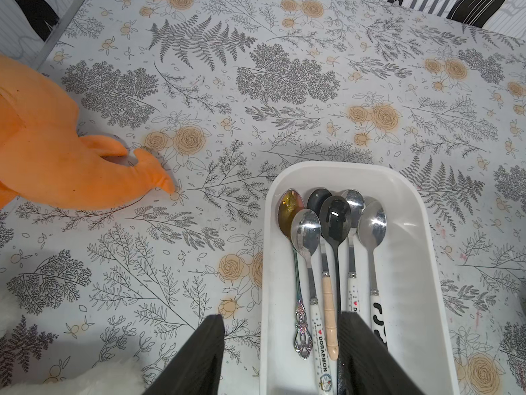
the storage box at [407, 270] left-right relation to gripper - right
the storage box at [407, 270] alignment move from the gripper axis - 5.6 in right; 3.8 in down
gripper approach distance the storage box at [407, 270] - 5.0 in
